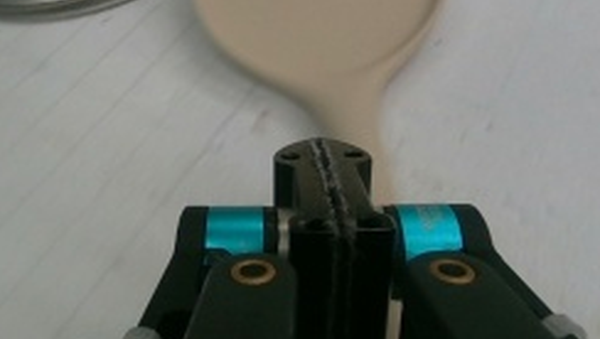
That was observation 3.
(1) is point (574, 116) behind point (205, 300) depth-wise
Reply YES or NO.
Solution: YES
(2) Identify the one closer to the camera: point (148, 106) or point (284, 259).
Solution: Point (284, 259)
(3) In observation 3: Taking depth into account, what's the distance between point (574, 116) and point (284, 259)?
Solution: 14.6cm
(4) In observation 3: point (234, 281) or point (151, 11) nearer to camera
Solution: Point (234, 281)
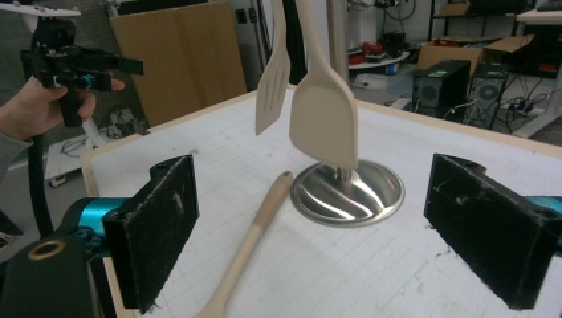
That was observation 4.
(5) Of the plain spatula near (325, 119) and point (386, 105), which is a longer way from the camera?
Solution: Point (386, 105)
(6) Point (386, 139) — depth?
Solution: 48.3cm
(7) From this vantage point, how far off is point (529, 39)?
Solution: 216.1cm
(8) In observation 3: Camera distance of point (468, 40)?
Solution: 20.0cm
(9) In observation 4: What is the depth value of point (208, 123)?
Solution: 66.1cm
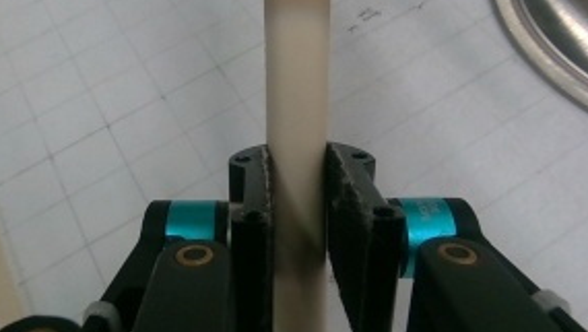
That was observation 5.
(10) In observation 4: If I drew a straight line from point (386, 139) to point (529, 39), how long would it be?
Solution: 253.9cm
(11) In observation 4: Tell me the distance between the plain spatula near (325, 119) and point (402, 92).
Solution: 238.0cm
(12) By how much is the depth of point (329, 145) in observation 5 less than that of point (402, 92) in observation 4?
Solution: 229.1cm
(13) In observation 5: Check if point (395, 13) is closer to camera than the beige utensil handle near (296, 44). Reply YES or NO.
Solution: NO
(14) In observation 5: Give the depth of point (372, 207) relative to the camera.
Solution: 7.9cm
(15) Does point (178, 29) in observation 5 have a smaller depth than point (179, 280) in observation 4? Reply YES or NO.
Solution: YES
